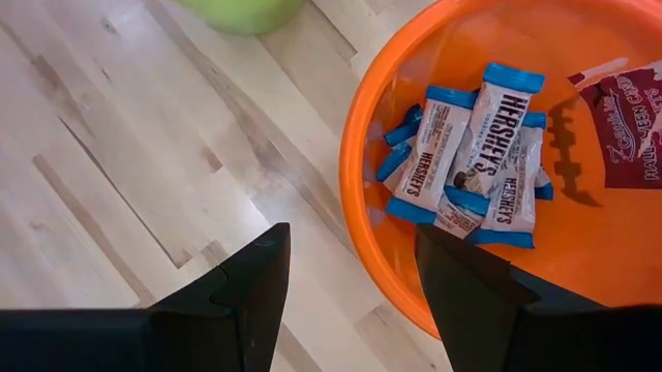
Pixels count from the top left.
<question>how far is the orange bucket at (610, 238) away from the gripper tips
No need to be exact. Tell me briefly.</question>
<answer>The orange bucket at (610, 238) is 16 cm away.</answer>
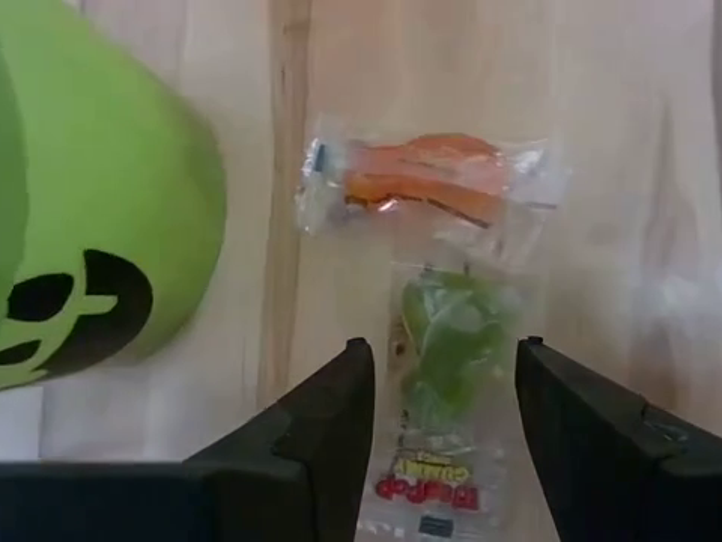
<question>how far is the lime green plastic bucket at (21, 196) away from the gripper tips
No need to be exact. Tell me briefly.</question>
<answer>The lime green plastic bucket at (21, 196) is 9 cm away.</answer>
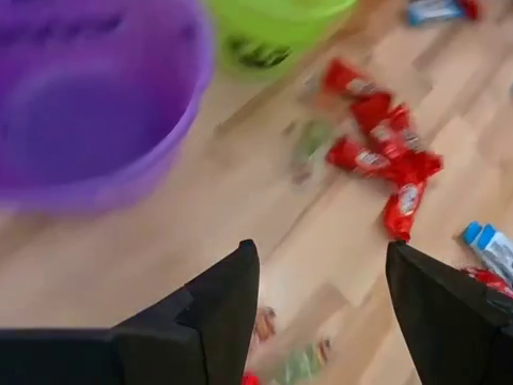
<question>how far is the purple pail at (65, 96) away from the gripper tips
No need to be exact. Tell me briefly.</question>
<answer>The purple pail at (65, 96) is 28 cm away.</answer>
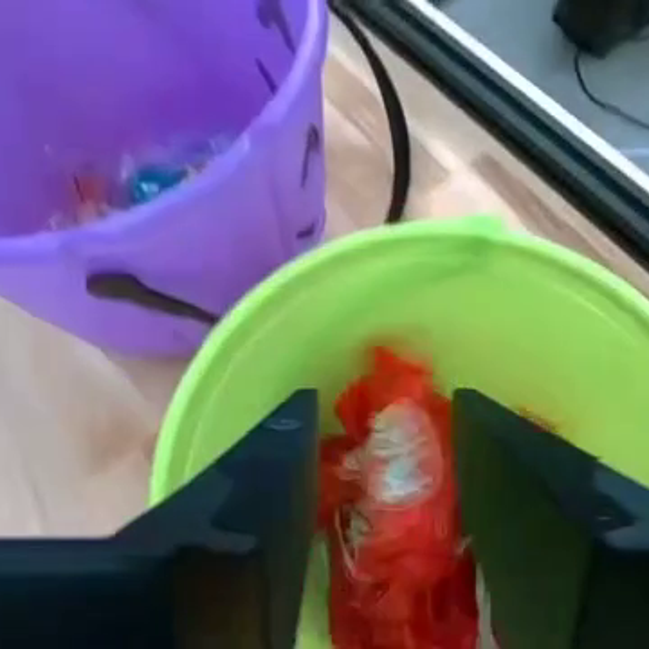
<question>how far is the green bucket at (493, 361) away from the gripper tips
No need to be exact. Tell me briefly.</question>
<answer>The green bucket at (493, 361) is 12 cm away.</answer>
